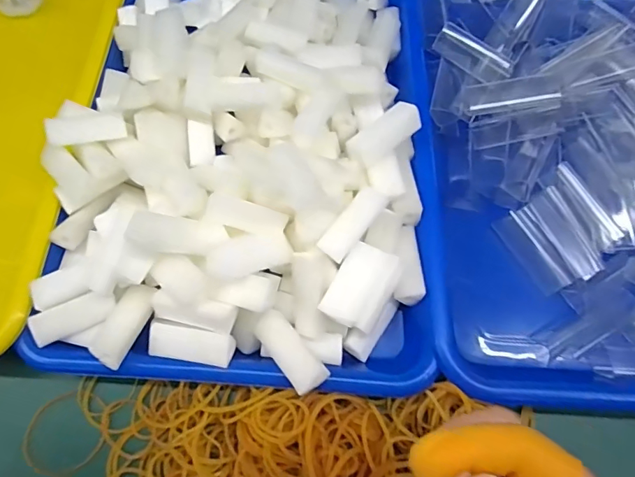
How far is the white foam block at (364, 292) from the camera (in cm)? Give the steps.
Endpoints: (382, 250), (341, 324)
Actual size ≈ 4.7 cm
Size in the image = √((382 - 341)² + (324 - 250)²) = 85 px
Focal length ≈ 460 px
Depth = focal length × actual size / size in the image = 460 × 4.7 / 85 = 25.4 cm
